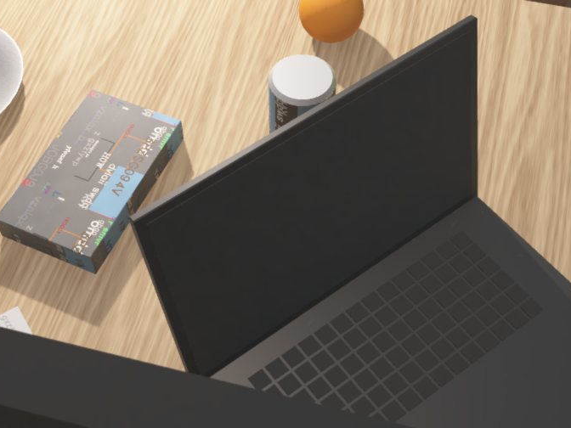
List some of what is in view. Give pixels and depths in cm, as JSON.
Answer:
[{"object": "laptop", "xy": [380, 267], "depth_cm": 90.7}, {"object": "box", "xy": [91, 180], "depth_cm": 94.0}]

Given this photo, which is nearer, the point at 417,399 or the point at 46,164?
the point at 417,399

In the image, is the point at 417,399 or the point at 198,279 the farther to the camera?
the point at 417,399

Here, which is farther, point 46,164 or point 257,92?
point 257,92

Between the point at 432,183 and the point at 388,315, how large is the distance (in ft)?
0.44

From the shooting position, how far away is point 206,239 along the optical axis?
74.4 cm

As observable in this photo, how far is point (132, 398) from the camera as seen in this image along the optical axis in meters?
0.23

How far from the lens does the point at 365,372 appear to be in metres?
0.84

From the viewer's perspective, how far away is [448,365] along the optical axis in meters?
0.85

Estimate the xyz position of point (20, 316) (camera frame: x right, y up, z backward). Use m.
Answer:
(-0.248, -0.096, -0.869)

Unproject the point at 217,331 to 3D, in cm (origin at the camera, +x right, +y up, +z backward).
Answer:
(-5.9, -10.3, -81.3)

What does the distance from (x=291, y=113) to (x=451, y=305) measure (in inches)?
9.36

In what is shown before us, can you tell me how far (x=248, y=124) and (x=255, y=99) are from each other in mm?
36

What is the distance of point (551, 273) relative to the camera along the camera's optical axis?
0.90 m

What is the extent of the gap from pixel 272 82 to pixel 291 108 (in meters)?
0.03

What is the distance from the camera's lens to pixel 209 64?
107.3 centimetres

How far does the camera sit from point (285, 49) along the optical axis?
108.6 cm

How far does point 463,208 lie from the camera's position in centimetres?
94.6
